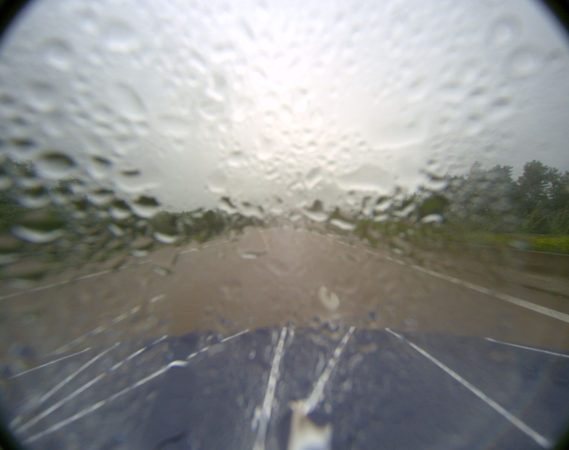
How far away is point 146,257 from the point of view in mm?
11875

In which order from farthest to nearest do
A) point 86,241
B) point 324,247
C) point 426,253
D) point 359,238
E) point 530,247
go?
point 86,241
point 359,238
point 324,247
point 426,253
point 530,247

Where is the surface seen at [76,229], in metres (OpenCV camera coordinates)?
(-41.09, 0.45, 39.23)

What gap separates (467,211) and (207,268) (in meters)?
76.5

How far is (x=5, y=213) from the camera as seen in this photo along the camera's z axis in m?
29.6

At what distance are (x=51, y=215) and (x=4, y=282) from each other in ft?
159

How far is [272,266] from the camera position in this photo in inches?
309

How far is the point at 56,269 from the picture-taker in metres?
8.50

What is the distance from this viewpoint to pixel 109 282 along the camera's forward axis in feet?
21.3

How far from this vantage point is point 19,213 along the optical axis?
3008cm

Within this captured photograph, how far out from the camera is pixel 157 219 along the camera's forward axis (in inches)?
1974

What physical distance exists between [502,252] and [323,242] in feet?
41.6

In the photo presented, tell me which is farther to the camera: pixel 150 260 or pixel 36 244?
pixel 36 244

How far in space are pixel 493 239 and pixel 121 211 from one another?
220 feet

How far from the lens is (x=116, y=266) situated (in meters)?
9.17

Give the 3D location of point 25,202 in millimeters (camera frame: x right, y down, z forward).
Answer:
(-71527, -6735, 54854)

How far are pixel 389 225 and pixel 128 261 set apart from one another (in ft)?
49.5

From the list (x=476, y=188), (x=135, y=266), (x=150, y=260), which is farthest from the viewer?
(x=476, y=188)

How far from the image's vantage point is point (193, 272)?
7511mm

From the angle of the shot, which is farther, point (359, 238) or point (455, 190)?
point (455, 190)

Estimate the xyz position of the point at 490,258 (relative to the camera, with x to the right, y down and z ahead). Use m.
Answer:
(5.47, 0.84, 5.33)

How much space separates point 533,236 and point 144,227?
5893cm

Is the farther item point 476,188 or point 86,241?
point 476,188
